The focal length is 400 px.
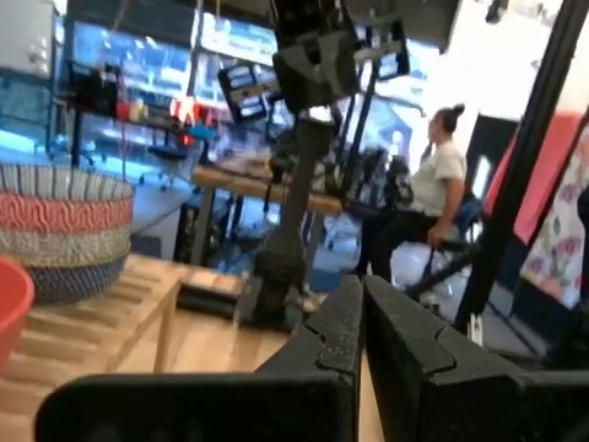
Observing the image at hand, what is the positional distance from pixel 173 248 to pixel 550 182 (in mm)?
3041

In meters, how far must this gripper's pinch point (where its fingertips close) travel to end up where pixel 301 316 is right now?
0.681

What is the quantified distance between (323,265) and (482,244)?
2705mm

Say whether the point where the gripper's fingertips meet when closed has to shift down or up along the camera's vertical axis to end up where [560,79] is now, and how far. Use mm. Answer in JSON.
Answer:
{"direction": "up", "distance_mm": 247}

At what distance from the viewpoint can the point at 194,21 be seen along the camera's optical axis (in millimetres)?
4347

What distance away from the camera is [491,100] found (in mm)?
4123

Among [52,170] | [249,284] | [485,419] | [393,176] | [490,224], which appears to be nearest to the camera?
[485,419]

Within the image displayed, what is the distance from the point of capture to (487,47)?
4132 millimetres

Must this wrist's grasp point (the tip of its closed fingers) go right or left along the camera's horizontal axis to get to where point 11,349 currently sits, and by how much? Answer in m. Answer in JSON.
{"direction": "left", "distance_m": 0.180}

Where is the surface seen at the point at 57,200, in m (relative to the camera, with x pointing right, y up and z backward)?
(-0.171, 0.015, -0.300)

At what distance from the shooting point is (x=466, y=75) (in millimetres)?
4250

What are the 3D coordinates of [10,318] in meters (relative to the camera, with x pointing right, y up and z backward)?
(-0.151, -0.052, -0.222)

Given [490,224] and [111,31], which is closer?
[490,224]

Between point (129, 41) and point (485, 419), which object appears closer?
point (485, 419)

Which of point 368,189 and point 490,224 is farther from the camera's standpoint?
point 368,189

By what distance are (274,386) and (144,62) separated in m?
4.951

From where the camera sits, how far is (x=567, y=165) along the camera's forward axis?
3047mm

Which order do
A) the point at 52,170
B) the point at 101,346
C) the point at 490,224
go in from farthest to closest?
the point at 490,224, the point at 52,170, the point at 101,346

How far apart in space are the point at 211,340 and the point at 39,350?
1.323 feet

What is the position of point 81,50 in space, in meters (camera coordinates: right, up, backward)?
(-2.221, 1.781, -4.328)

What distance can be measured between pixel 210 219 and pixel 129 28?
3.293 metres

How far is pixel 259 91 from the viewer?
15.62 inches

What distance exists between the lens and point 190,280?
86.6 cm

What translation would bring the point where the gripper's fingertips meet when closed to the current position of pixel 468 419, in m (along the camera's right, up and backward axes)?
(0.001, -0.003, 0.064)

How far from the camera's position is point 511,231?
0.664 metres

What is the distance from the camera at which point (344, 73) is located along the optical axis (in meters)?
0.375

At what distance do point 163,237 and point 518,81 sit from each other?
381.0cm
